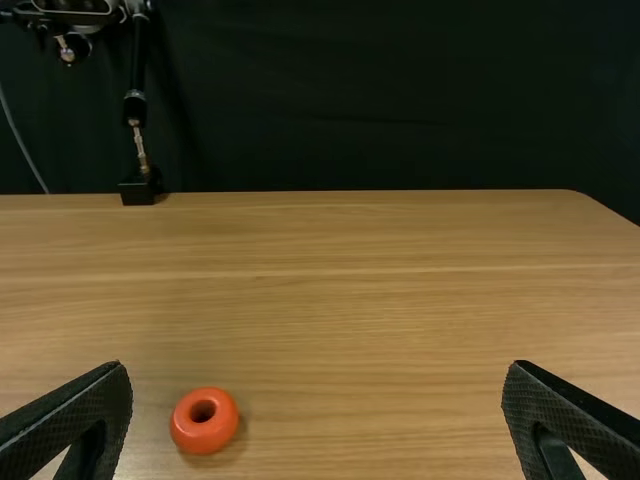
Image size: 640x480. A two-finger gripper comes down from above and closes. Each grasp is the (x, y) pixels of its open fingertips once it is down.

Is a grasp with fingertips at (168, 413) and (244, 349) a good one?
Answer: No

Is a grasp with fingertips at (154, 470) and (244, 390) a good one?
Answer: Yes

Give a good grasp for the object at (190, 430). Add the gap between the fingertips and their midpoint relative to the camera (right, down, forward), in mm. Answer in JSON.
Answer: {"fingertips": [[155, 445], [253, 411]], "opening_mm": 65, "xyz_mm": [-71, 124, 256]}

